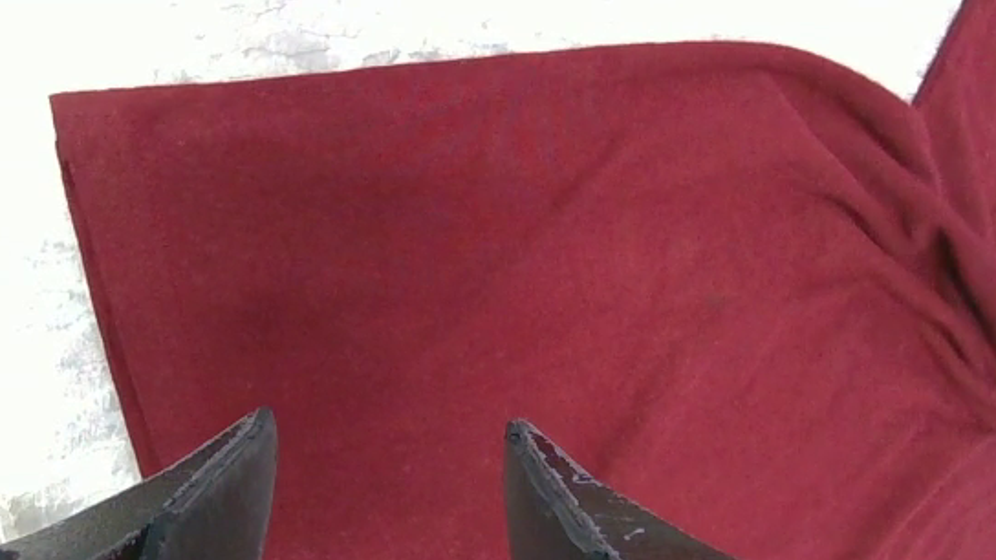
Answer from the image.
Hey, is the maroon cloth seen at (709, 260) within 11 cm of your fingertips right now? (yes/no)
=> no
